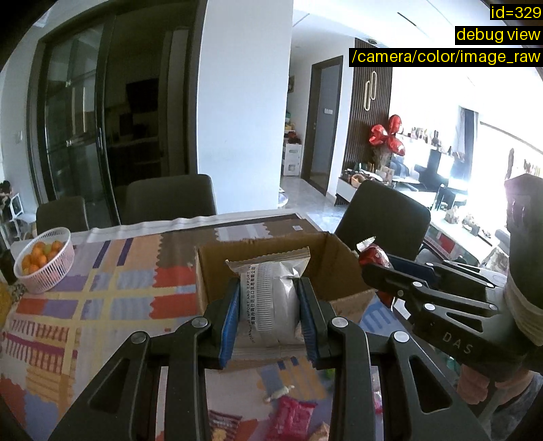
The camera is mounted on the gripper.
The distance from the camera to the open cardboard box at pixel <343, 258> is 12.9 in.
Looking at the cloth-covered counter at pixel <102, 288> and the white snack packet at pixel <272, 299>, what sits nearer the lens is the white snack packet.
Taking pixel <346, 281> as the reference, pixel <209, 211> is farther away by 18.1 in.
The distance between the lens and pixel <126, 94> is 85.5 in.
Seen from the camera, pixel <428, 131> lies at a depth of 93.5 in.
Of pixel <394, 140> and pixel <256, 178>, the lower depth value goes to pixel <256, 178>.
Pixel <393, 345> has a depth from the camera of 2.4 in.
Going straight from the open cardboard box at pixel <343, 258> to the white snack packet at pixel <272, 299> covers 10.1 in.
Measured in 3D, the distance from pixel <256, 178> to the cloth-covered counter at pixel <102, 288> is 49.3 in.
